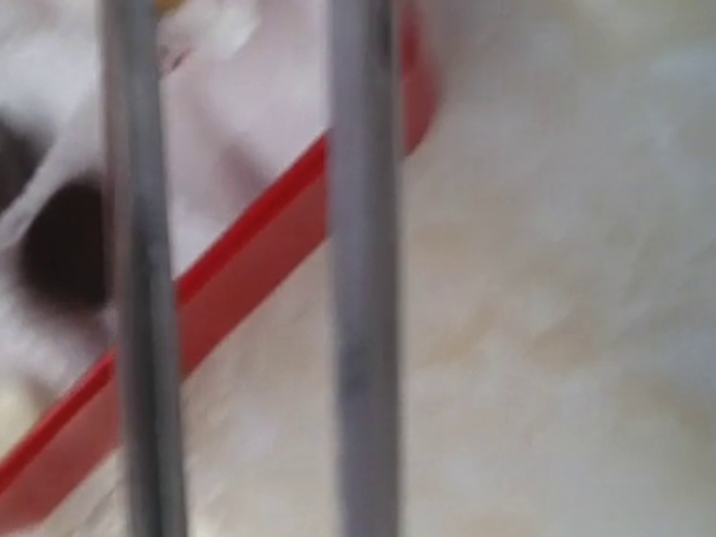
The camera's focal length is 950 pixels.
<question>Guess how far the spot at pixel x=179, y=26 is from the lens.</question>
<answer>228 mm</answer>
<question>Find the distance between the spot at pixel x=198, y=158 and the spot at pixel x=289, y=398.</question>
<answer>64 mm</answer>
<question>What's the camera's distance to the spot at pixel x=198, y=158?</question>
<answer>225 mm</answer>
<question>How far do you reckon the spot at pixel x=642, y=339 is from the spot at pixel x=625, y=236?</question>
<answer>25 mm</answer>
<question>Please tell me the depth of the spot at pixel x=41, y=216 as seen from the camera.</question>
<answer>225 mm</answer>
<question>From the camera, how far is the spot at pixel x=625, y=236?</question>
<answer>228 mm</answer>
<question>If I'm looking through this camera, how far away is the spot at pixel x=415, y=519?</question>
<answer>232 mm</answer>
